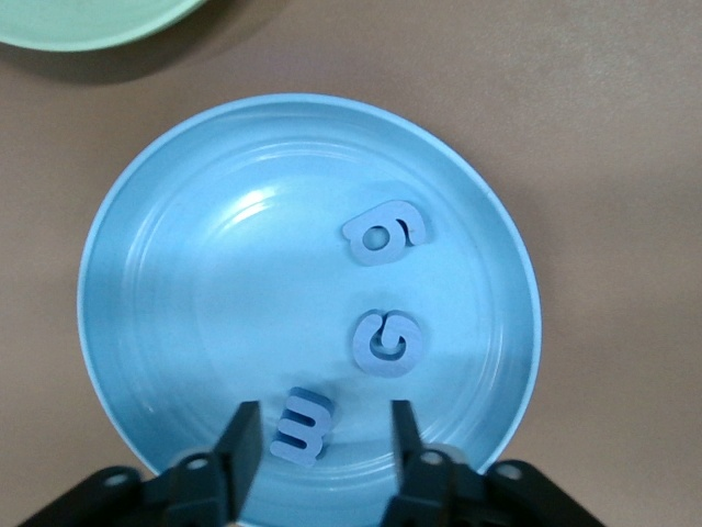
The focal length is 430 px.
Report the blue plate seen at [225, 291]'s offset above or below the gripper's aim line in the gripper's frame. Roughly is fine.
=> up: 43 mm
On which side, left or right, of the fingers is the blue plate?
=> left
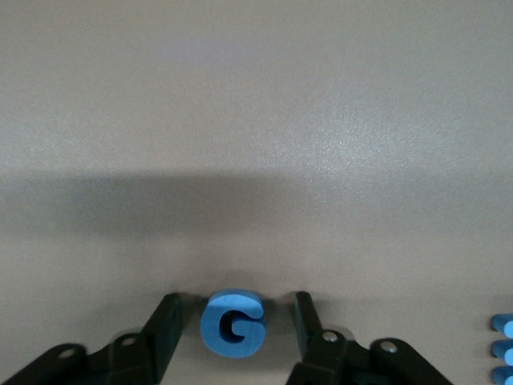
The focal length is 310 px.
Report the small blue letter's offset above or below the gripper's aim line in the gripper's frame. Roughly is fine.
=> down: 2 mm
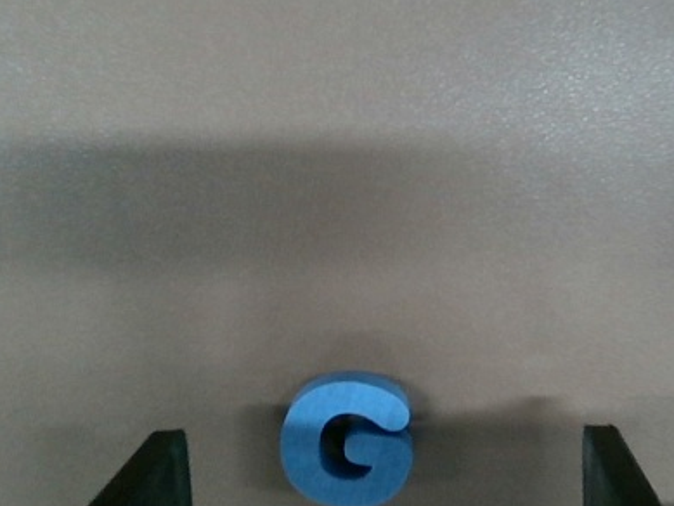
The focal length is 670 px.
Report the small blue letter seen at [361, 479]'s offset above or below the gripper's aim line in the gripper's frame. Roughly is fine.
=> down: 7 mm
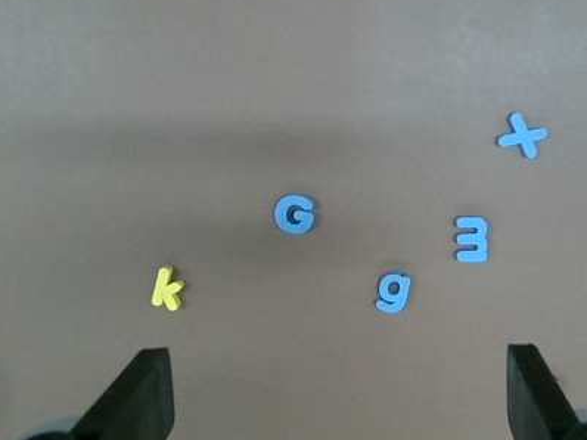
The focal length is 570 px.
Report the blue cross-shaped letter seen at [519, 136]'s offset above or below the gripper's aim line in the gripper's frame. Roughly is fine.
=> up: 35 mm
